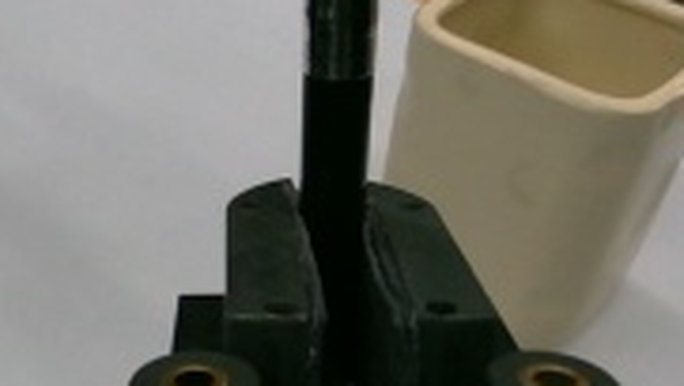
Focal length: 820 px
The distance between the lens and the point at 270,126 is 39.5 centimetres.
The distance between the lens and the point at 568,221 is 25.0 centimetres.
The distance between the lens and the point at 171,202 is 34.3 centimetres.
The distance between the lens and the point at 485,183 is 25.9 centimetres.
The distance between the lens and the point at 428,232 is 9.4 centimetres.
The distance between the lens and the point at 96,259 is 31.3 centimetres.
